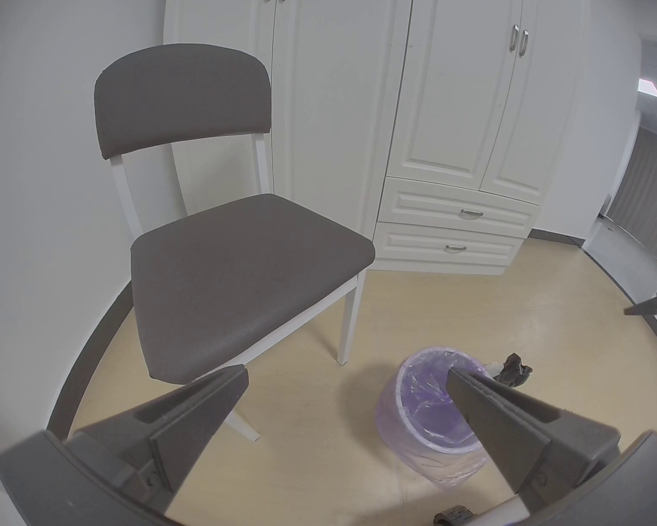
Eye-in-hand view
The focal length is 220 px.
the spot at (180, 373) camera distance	7.6in
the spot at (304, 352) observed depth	27.0in
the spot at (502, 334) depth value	28.6in
